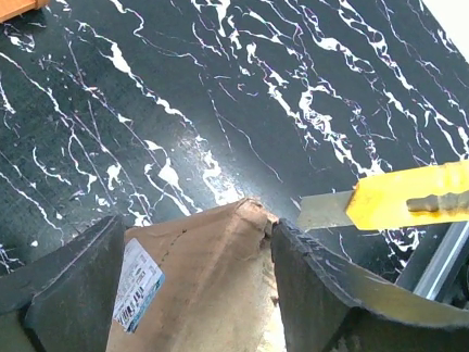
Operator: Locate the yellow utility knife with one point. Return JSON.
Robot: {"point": [445, 192]}
